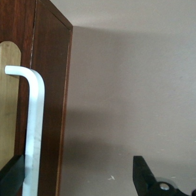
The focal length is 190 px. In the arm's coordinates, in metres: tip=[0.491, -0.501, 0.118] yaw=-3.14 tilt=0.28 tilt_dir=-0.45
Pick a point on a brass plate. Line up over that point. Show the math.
Brass plate: at (3, 117)
Going straight down, the gripper lands at: (105, 137)
Gap right in the picture ≈ -0.049 m
Gap up in the picture ≈ 0.045 m
Picture right, in the arm's axes = (cos(yaw), sin(yaw)) = (cos(-3.14), sin(-3.14)) = (-1.000, -0.002)
Picture up, in the arm's axes = (-sin(yaw), cos(yaw)) = (0.002, -1.000)
Move = gap right · picture right + gap up · picture up = -0.049 · (-1.000, -0.002) + 0.045 · (0.002, -1.000) = (0.049, -0.045) m
New position = tip + move = (0.491, -0.501) + (0.049, -0.045) = (0.540, -0.546) m
Length of the move = √(0.049² + (-0.045)²) = 0.067 m
Lined up already (within 0.02 m)? 0.067 ≥ 0.02, so no
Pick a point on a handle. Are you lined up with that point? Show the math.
Handle: at (34, 131)
Going straight down, the gripper lands at: (105, 137)
Gap right in the picture ≈ -0.023 m
Gap up in the picture ≈ 0.034 m
Picture right, in the arm's axes = (cos(yaw), sin(yaw)) = (cos(-3.14), sin(-3.14)) = (-1.000, -0.002)
Picture up, in the arm's axes = (-sin(yaw), cos(yaw)) = (0.002, -1.000)
Move = gap right · picture right + gap up · picture up = -0.023 · (-1.000, -0.002) + 0.034 · (0.002, -1.000) = (0.023, -0.034) m
New position = tip + move = (0.491, -0.501) + (0.023, -0.034) = (0.514, -0.535) m
Length of the move = √(0.023² + (-0.034)²) = 0.041 m
Lined up (within 0.02 m)? 0.041 ≥ 0.02, so no
